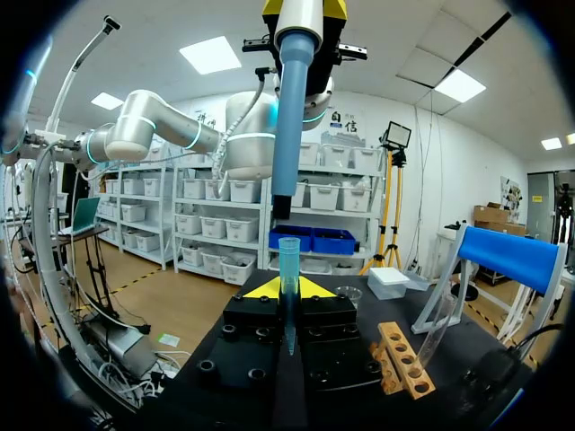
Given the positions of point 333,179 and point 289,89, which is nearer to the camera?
point 289,89

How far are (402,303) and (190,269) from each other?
88.74 inches

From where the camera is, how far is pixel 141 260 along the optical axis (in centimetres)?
209.6

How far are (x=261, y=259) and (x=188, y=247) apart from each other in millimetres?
1116

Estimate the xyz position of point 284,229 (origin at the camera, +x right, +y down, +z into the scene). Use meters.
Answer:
(-0.083, 0.241, 2.280)

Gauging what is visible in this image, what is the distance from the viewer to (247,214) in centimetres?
239.8

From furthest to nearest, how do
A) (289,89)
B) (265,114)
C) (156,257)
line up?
(156,257)
(265,114)
(289,89)

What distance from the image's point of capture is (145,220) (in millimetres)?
2493

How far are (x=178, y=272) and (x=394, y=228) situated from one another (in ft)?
8.711

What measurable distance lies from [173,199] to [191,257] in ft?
2.402

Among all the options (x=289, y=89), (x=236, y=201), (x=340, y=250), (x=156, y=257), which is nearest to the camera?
(x=289, y=89)

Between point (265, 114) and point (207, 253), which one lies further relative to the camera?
point (207, 253)

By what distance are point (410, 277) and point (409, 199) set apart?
201.7cm

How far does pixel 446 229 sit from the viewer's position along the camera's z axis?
5.794 ft

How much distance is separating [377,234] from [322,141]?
1.342m

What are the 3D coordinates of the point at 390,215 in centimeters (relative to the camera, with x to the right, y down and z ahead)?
(128.3, 7.3, 222.2)

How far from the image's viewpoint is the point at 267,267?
1.907m

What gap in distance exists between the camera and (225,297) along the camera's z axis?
1.687 meters

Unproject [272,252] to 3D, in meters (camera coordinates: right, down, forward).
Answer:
(-0.215, 0.501, 2.151)

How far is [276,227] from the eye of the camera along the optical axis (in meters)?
2.257

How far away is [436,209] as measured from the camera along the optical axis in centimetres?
218.9

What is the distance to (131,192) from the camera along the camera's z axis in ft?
6.809

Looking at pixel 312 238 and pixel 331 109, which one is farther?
pixel 331 109
